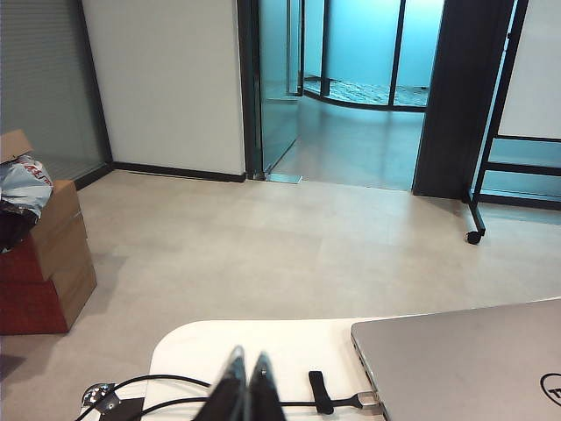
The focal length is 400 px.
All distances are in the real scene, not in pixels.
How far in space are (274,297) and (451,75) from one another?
1.479 metres

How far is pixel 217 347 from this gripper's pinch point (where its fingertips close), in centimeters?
34.6

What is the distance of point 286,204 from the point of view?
230.1cm

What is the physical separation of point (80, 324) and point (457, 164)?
6.612 ft

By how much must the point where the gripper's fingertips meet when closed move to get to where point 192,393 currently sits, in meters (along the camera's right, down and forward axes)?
(-0.079, 0.130, 0.274)

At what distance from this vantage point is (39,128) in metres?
2.181

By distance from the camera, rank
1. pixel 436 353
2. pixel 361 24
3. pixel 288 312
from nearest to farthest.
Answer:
pixel 436 353 < pixel 288 312 < pixel 361 24

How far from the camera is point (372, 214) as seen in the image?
2197 millimetres

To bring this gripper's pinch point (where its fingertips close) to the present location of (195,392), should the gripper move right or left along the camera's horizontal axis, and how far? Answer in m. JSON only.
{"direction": "left", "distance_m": 0.076}

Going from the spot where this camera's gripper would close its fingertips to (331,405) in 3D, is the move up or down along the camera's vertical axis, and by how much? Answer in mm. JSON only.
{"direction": "down", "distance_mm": 131}

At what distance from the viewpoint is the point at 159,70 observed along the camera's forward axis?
2.405 metres

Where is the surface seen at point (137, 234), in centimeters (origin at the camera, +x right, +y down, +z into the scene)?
(-75.5, 11.5, 199.7)

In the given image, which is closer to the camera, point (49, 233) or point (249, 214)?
point (49, 233)

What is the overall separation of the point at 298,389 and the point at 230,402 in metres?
0.320

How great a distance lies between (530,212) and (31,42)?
281.2 cm

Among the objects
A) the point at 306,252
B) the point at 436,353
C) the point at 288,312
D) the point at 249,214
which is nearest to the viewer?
the point at 436,353

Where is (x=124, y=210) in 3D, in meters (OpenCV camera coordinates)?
(-0.923, -0.009, 2.246)

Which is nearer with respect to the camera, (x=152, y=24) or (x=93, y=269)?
(x=93, y=269)

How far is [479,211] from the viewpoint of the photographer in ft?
6.661

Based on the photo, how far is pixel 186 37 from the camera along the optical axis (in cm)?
227.2

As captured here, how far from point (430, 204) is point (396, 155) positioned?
866 mm

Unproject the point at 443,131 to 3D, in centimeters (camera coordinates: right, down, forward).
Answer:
(86.1, -44.7, 221.7)

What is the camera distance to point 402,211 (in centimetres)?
222.1

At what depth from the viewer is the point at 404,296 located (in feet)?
5.126

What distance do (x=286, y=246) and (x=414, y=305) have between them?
643 millimetres

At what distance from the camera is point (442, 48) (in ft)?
6.707

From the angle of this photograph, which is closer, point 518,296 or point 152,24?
point 518,296
